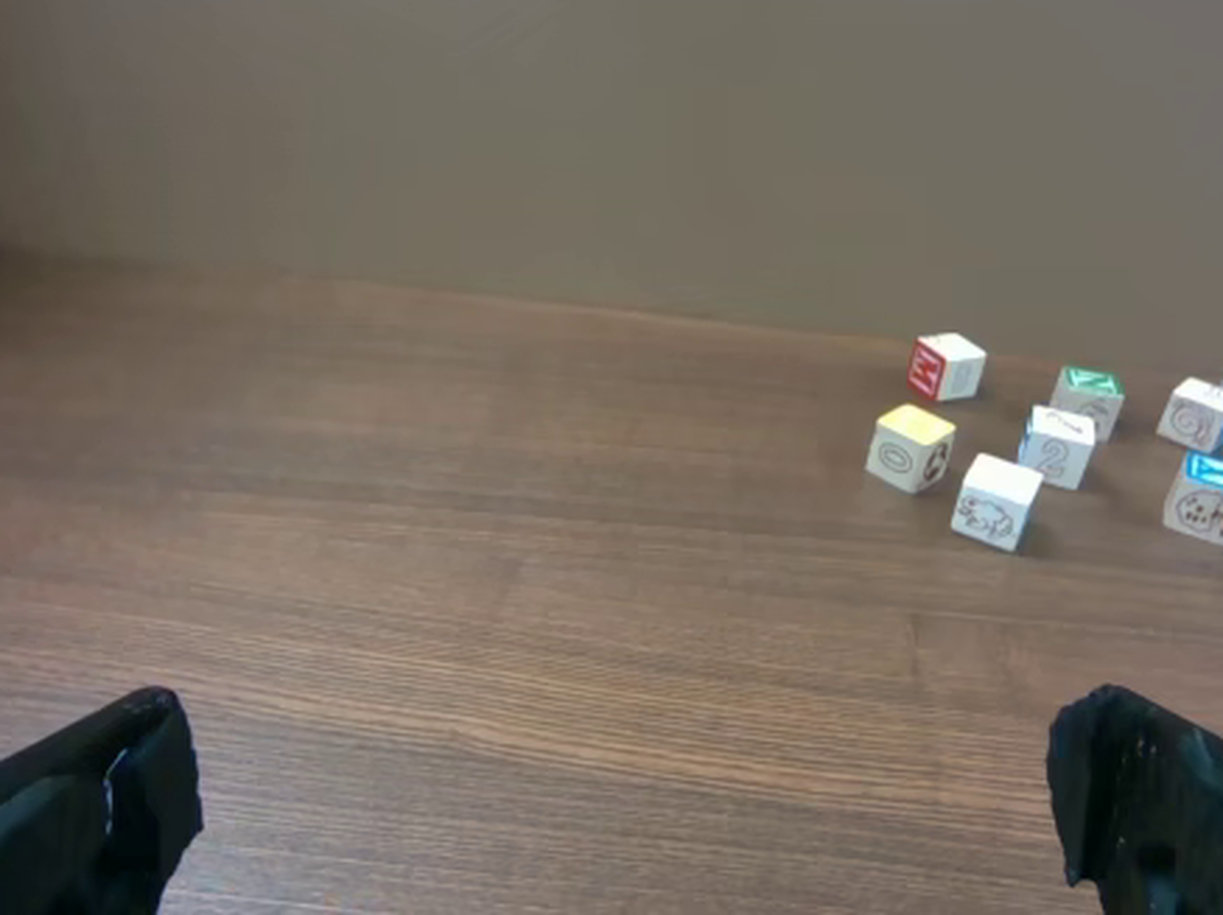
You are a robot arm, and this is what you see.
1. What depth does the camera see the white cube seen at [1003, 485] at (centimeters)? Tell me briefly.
Approximately 41.1 centimetres.
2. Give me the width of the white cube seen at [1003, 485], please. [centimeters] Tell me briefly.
3.0 centimetres wide.
